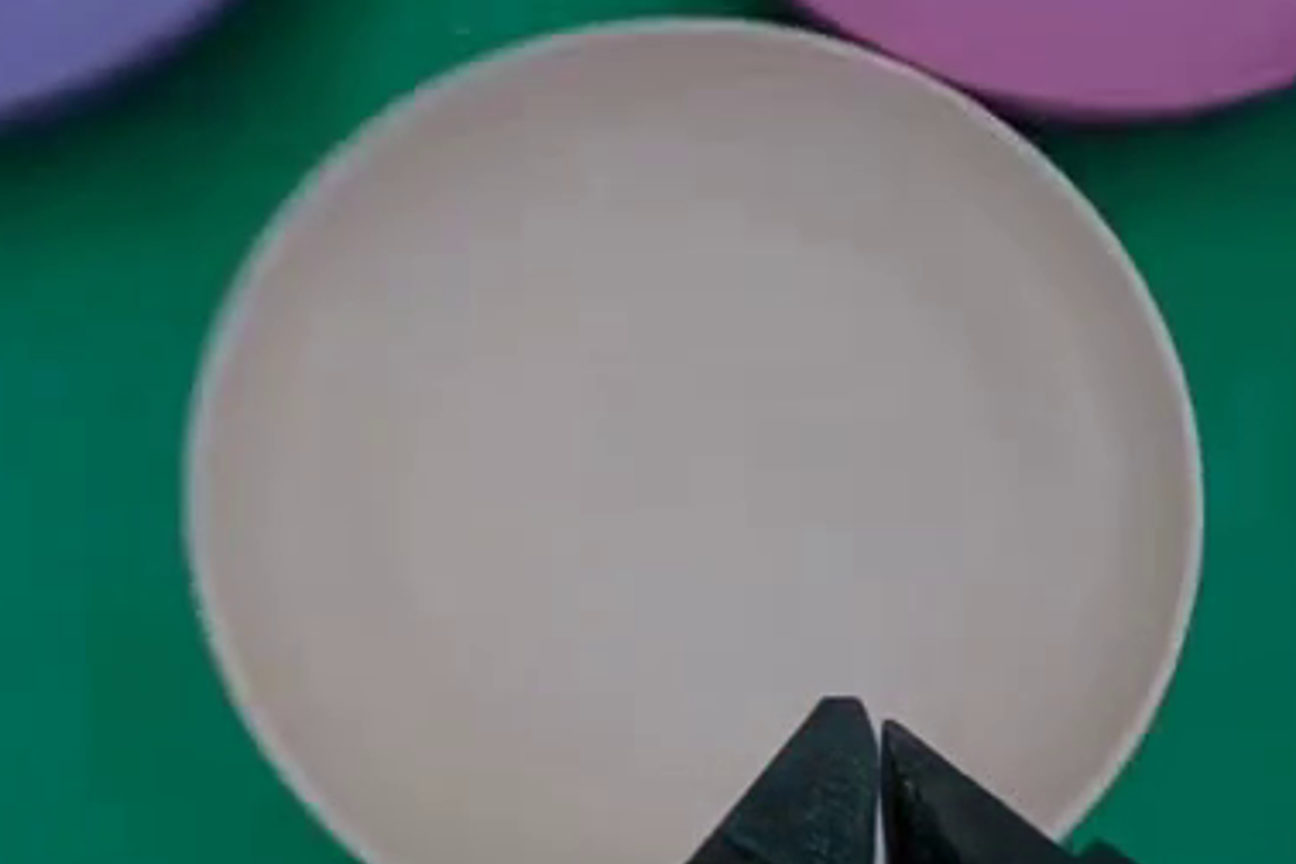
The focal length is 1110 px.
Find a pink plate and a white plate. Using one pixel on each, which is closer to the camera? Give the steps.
Pink plate: at (1098, 22), depth ~ 27.2 cm
White plate: at (694, 433), depth ~ 23.5 cm
Depths: 23.5 < 27.2
Closer: white plate
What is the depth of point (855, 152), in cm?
24.7
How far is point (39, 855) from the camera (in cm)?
20.7
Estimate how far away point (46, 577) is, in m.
0.221
